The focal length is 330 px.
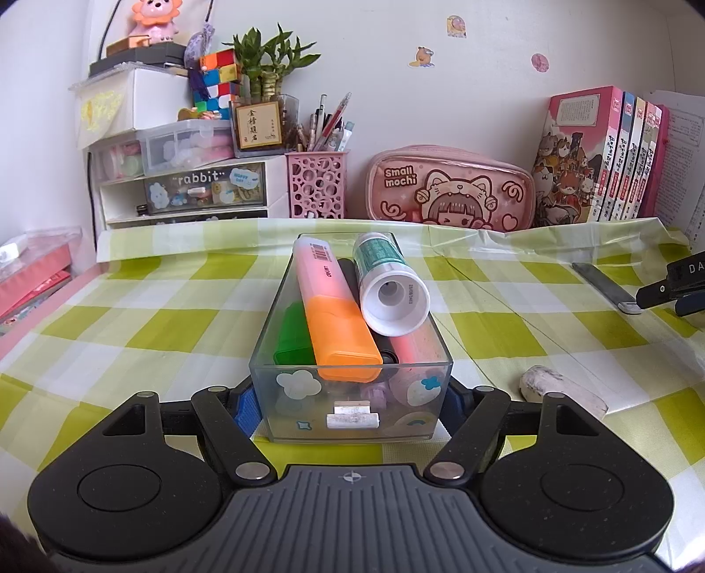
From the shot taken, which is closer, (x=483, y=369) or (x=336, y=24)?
(x=483, y=369)

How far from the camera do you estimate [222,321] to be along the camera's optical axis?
22.2 cm

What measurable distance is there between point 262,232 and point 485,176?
27.1 cm

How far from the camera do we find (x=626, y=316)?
0.720ft

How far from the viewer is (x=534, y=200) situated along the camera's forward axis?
0.381 m

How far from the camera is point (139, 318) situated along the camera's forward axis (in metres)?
0.221

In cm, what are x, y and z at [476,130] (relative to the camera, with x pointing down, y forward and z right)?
(-24.7, 41.6, 18.5)

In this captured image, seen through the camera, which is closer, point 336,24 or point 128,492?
point 128,492

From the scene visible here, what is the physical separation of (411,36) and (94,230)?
51.0 cm

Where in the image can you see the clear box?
(353,397)

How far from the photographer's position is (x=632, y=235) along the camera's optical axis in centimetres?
29.0

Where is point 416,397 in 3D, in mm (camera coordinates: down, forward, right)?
(38, 119, 25)

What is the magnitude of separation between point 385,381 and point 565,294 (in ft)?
0.781

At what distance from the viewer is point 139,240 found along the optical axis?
0.289 meters

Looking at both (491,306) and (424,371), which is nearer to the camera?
(424,371)

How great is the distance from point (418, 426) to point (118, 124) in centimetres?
36.9

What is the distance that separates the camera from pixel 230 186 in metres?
0.311

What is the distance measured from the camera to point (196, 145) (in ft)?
1.000
